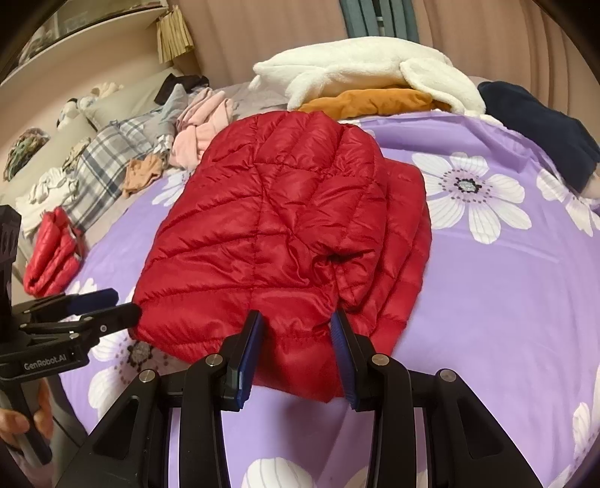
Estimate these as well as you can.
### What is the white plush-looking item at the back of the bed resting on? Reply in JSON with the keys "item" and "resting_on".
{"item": "white plush-looking item", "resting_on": "folded orange-brown fabric"}

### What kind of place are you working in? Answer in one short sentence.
You are in a bedroom, working over a bed with clothes on it.

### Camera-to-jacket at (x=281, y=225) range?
It's roughly 14.4 cm from the lens.

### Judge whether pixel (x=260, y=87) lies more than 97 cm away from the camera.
no

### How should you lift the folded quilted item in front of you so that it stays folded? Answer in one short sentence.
Grip all of its layers together gently and keep it supported from below as you lift.

